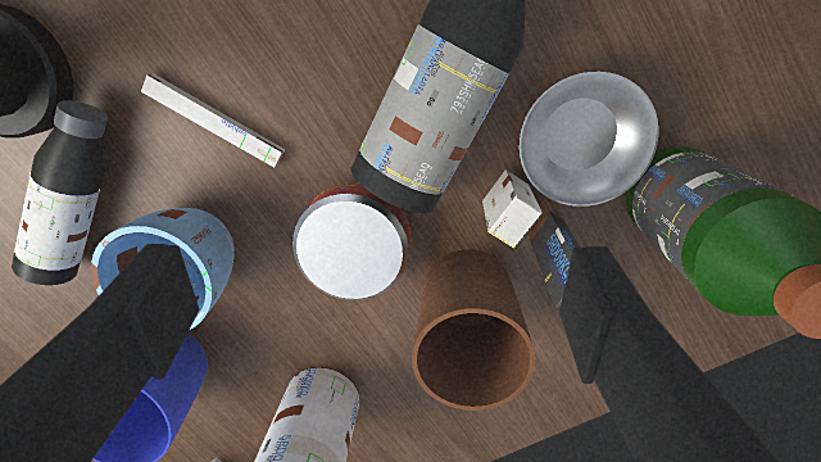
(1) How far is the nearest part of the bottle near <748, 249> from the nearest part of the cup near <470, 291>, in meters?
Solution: 0.095 meters.
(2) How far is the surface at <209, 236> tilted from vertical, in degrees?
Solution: 6 degrees.
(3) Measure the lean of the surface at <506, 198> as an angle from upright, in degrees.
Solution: 1 degree.
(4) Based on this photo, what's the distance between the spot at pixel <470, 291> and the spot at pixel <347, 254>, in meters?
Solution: 0.095 meters.
